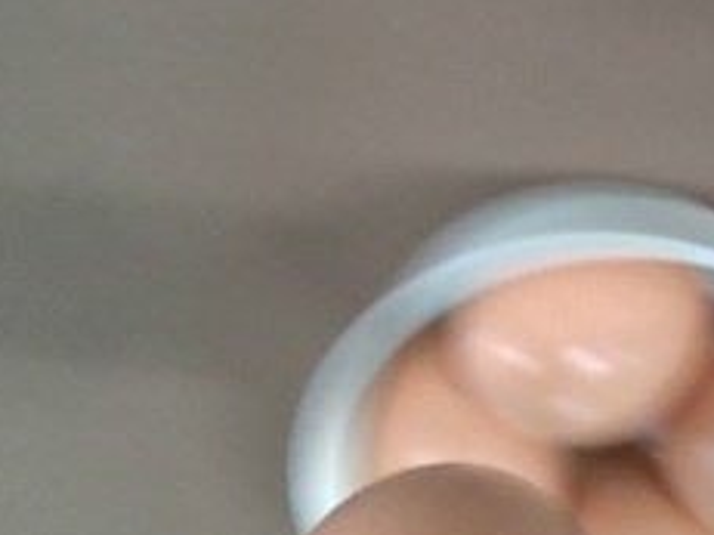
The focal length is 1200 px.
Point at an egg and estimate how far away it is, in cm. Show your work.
Position in the image: (579, 354)
Endpoints: (446, 352), (709, 352)
Apparent size = 709 - 446 = 263 px
Actual size ≈ 5.0 cm
Depth = focal length * actual size / apparent size = 1200 * 5.0 / 263 = 22.8 cm
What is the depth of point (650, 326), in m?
0.217
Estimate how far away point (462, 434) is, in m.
0.232
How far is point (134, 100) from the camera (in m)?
0.245
